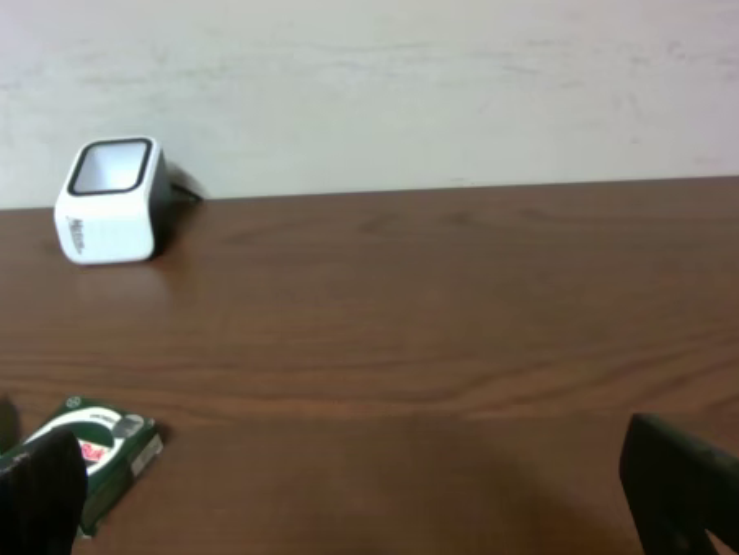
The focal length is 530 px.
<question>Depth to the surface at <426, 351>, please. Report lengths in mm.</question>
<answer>366 mm</answer>
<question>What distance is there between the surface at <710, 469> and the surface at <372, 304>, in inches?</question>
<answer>14 in</answer>
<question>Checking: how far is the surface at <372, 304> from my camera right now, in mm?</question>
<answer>417 mm</answer>
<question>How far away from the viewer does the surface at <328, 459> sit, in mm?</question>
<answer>292 mm</answer>
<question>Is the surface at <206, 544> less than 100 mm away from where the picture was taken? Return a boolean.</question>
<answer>false</answer>
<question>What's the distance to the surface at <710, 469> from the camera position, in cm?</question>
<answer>8 cm</answer>
